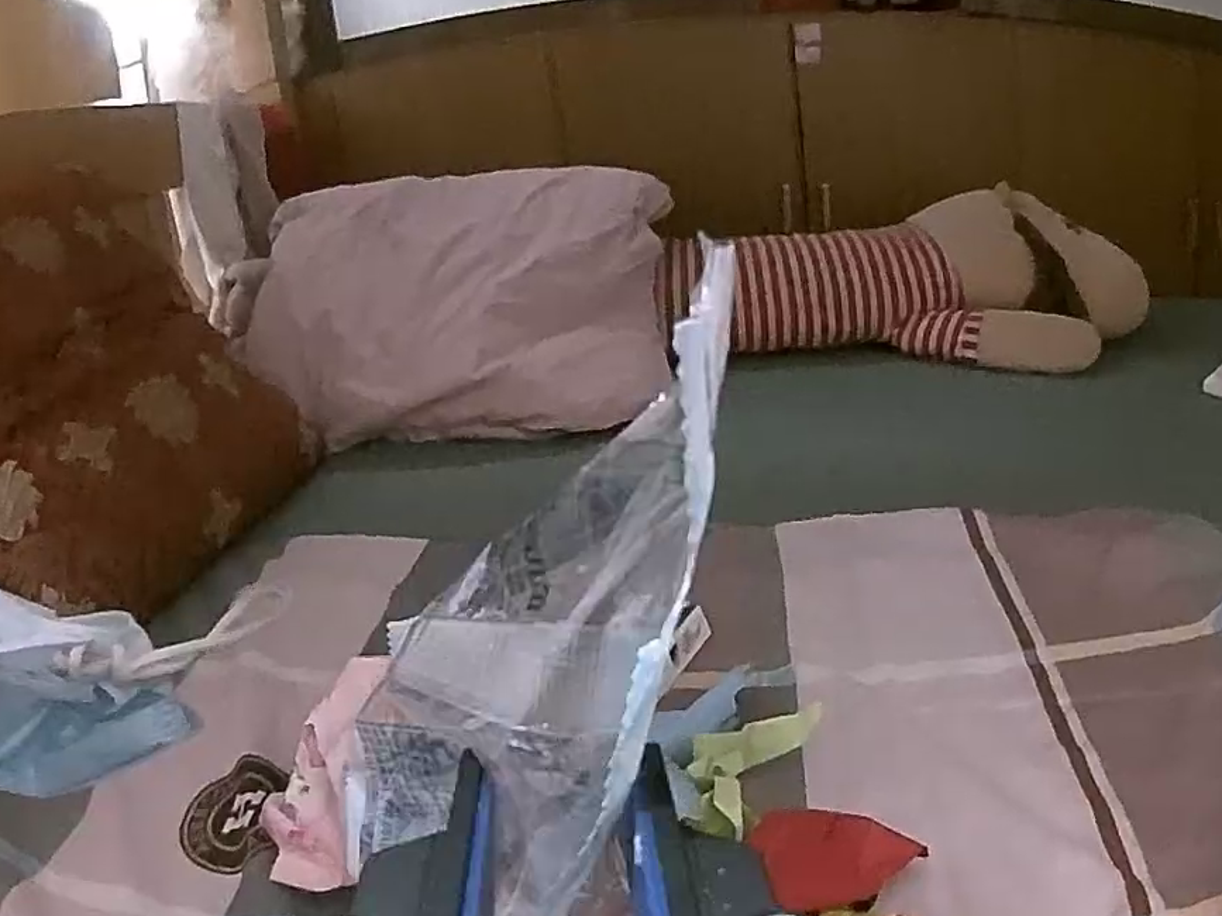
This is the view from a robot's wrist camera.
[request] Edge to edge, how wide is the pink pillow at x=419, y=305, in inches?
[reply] 18.5
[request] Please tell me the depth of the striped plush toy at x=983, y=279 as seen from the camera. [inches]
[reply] 37.9
